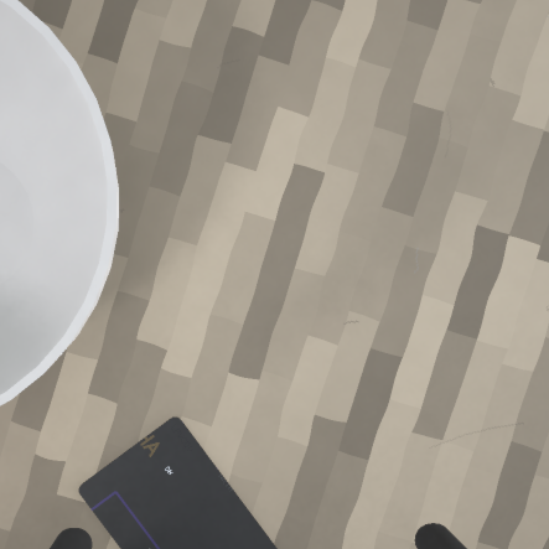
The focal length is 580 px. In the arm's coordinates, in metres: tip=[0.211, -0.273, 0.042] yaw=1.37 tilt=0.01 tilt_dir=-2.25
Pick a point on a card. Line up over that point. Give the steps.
Card: at (186, 531)
Going straight down, the gripper lands at: (241, 457)
Error right in the picture: about -0.024 m
Error up in the picture: about -0.031 m
Picture right, in the arm's axes = (cos(yaw), sin(yaw)) = (cos(1.37), sin(1.37)) = (0.199, 0.980)
Picture up, in the arm's axes = (-sin(yaw), cos(yaw)) = (-0.980, 0.199)
Move = error right * picture right + error up * picture up = -0.024 * (0.199, 0.980) + (-0.031) * (-0.980, 0.199) = (0.026, -0.030) m
Target = tip + move = (0.211, -0.273) + (0.026, -0.030) = (0.237, -0.303) m
Length of the move = sqrt(0.026^2 + (-0.030)^2) = 0.040 m
Lined up before the move (within 0.02 m)? 0.040 >= 0.02, so no
